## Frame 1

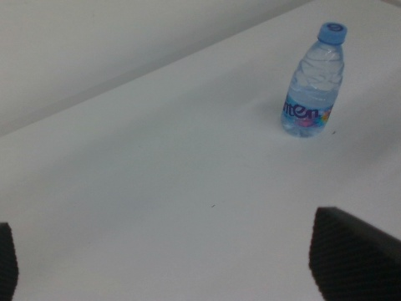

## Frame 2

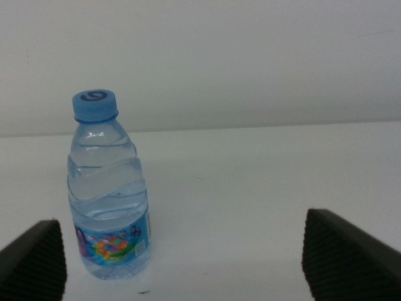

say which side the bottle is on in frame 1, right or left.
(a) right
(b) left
(a) right
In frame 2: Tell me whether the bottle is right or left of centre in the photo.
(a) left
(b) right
(a) left
